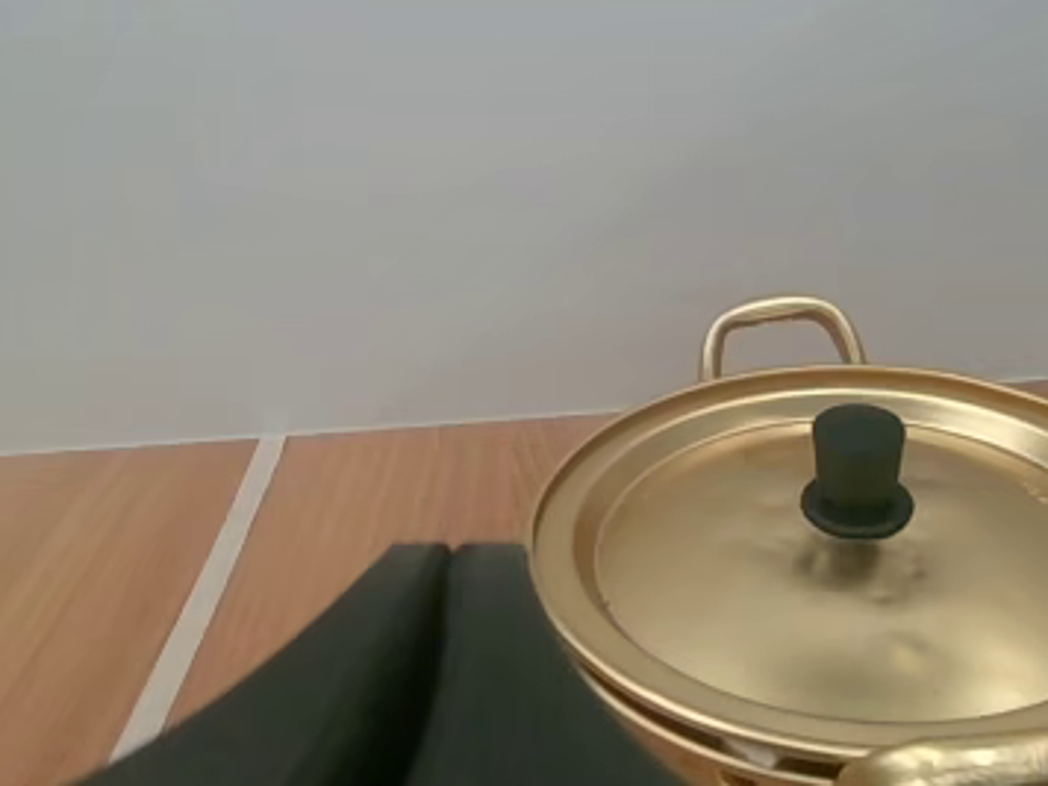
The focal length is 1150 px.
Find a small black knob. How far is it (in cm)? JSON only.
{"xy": [855, 498], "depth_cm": 28.1}
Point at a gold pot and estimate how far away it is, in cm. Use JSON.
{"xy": [899, 604], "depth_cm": 25.9}
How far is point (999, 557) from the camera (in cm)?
27.3
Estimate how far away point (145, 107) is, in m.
0.456
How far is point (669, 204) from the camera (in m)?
0.473
